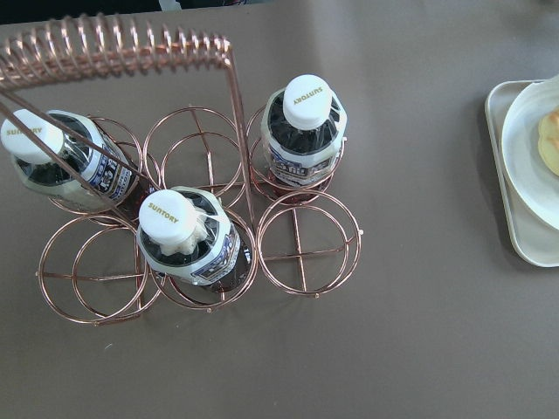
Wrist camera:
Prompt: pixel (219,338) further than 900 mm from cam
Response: no

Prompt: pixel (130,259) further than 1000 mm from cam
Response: no

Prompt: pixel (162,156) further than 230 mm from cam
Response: yes

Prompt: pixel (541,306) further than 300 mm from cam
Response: yes

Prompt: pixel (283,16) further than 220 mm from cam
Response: yes

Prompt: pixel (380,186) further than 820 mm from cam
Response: no

